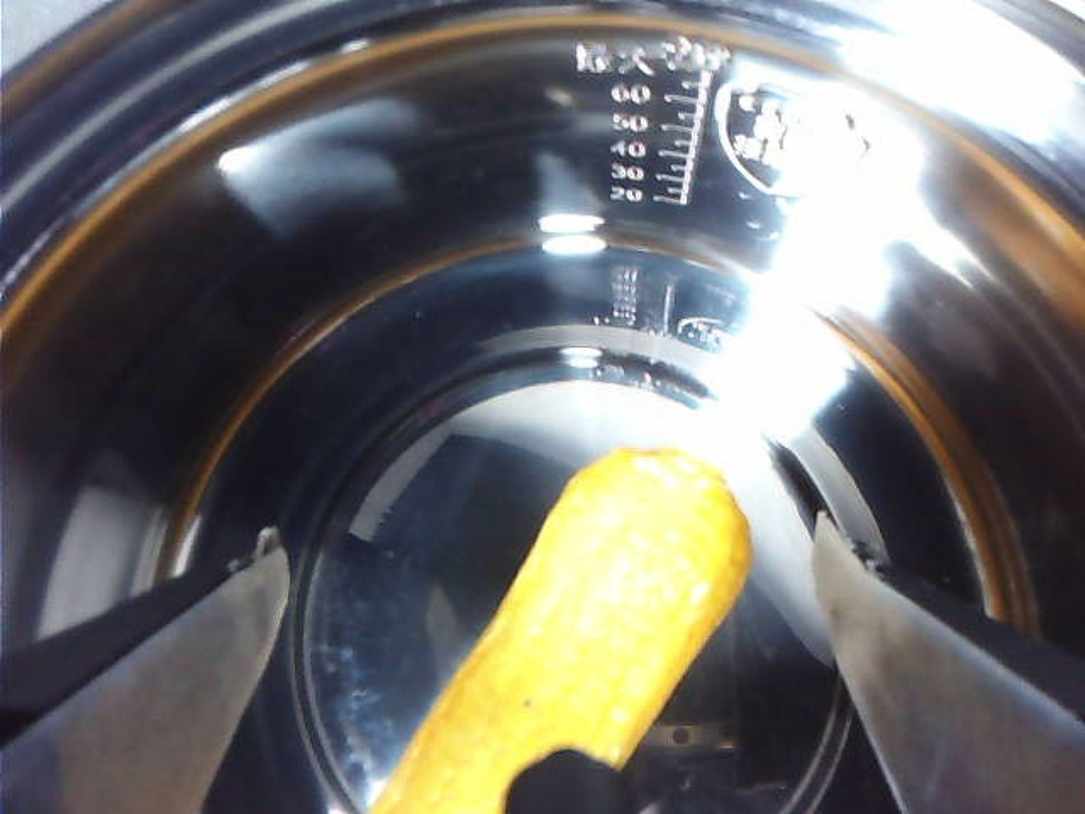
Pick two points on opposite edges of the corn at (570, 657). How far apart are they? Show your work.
Real span ≈ 3.6 cm
Edges: (496, 611), (660, 712)
Apparent span = √((660 − 496)² + (712 − 611)²) = 193 px
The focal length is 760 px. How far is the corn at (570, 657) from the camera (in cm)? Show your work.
Depth = focal length × real span ÷ apparent span = 760 × 3.6 ÷ 193 = 14.2 cm
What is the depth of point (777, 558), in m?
0.186
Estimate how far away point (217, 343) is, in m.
0.161
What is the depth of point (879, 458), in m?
0.172
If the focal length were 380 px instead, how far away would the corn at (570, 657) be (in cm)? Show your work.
Depth = focal length × real span ÷ apparent span = 380 × 3.6 ÷ 193 = 7.1 cm
